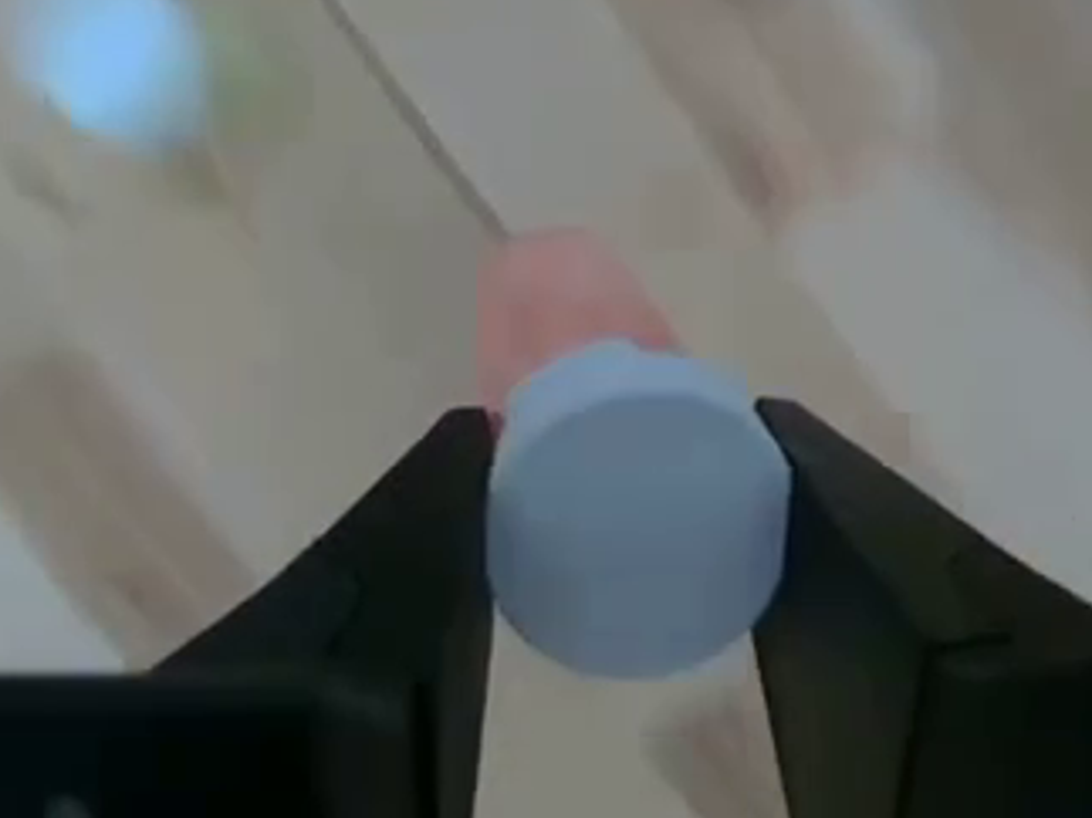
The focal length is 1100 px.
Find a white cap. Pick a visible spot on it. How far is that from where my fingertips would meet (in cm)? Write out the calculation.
Where the fingertips would meet: at (598, 458), depth ≈ 10.9 cm
White cap: at (637, 468), depth ≈ 8.7 cm
Ahead = object depth - fingertip depth = 8.7 - 10.9 = -2.2 cm
Right of the fingertips ≈ 0.1 cm
Down from the fingertips ≈ -0.3 cm
Total distance = sqrt(ahead^2 + right^2 + down^2) = sqrt((-2.2)^2 + 0.1^2 + (-0.3)^2) = 2.2 cm
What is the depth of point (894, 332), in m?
0.228
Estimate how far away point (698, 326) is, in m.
0.231
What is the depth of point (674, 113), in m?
0.224
